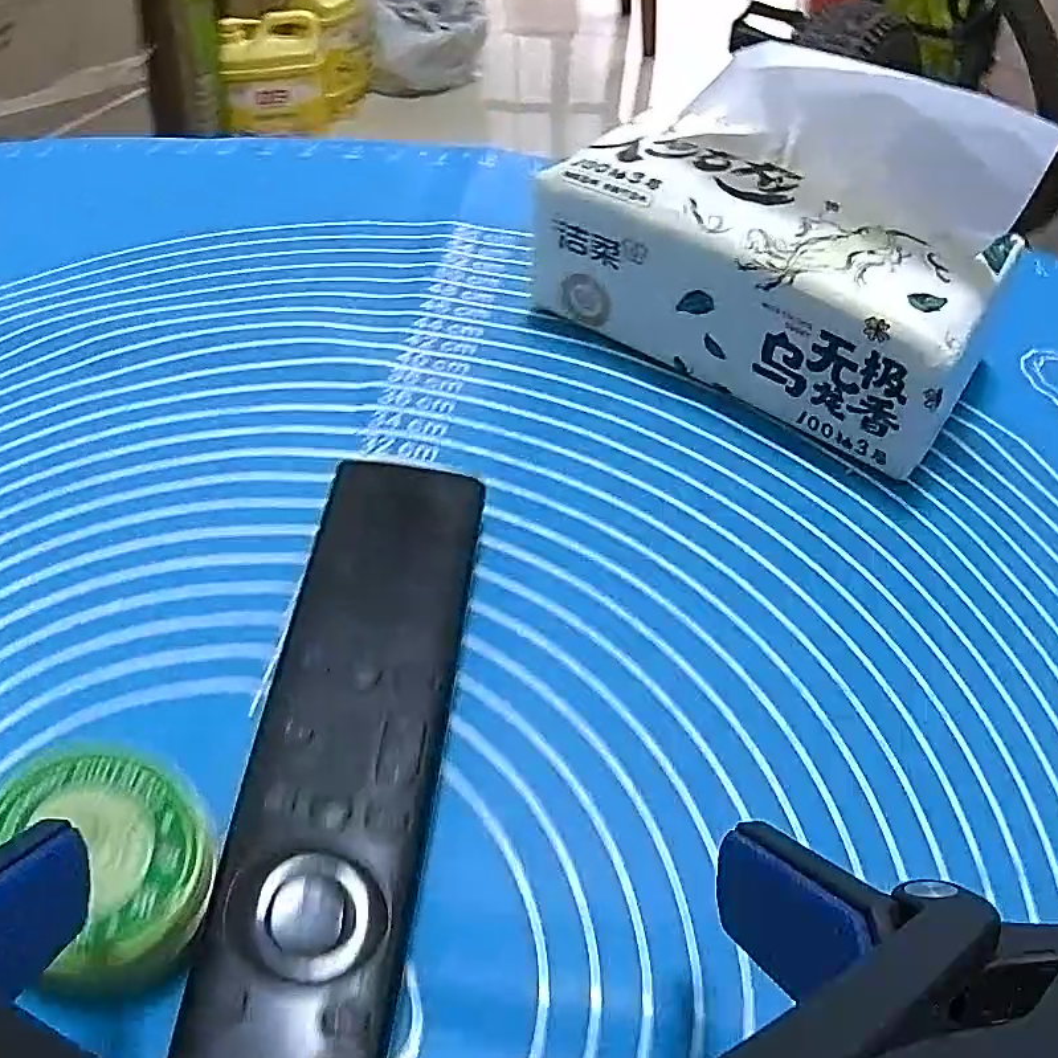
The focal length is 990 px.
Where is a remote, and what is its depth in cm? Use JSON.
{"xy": [290, 991], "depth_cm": 16.5}
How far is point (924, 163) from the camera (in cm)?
22.4
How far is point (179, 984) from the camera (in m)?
0.176
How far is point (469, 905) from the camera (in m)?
0.186
